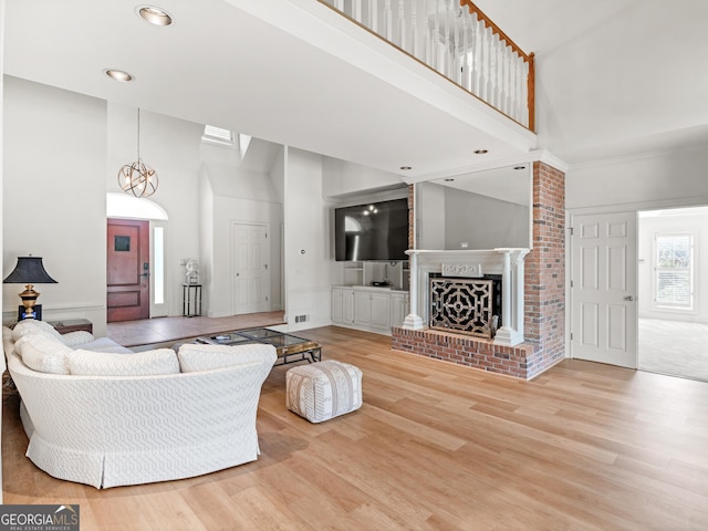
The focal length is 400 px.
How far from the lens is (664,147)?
4.25 metres

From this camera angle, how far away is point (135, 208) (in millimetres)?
7820

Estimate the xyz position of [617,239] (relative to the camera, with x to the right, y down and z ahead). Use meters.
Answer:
(3.20, -0.32, 4.80)

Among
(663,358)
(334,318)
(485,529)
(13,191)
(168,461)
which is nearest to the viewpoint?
(485,529)

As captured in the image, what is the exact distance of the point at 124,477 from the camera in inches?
87.8

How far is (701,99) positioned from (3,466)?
6041 millimetres

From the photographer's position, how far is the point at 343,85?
2.79m

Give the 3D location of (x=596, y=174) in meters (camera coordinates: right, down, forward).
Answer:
(3.01, -1.13, 4.90)

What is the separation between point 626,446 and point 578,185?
336 cm

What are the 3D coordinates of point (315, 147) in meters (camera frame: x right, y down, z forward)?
(-0.42, -1.28, 4.31)

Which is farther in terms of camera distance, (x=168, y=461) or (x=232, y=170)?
(x=232, y=170)

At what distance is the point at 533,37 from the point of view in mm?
4500

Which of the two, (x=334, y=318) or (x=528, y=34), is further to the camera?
(x=334, y=318)

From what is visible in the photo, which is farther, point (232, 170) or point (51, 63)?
point (232, 170)

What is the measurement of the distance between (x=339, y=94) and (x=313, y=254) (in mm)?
4558

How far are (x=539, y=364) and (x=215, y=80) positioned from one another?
431 centimetres

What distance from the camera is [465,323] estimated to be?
5094mm

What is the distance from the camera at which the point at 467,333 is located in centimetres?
502

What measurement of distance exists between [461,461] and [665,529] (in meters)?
1.03

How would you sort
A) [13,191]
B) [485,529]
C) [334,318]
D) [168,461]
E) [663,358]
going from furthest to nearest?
[334,318] → [663,358] → [13,191] → [168,461] → [485,529]

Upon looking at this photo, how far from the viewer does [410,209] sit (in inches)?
229

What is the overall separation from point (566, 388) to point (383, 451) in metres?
2.35

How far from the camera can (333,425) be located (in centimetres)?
311
